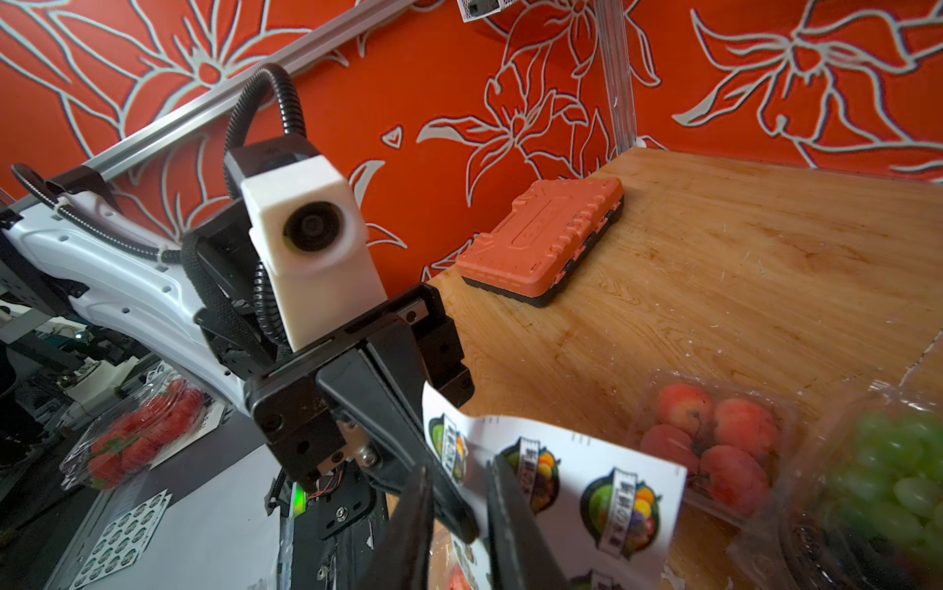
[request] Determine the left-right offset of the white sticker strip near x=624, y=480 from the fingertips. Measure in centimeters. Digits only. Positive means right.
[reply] +4.2
